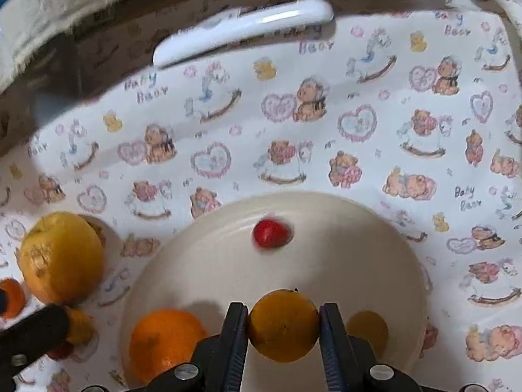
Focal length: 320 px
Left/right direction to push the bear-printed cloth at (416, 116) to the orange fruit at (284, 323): left.
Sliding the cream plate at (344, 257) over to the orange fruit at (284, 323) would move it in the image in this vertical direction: down.
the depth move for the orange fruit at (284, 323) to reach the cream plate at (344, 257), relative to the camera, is farther
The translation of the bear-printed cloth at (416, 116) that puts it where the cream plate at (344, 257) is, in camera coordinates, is 77 millimetres to the left, 121 millimetres down and 38 millimetres back.
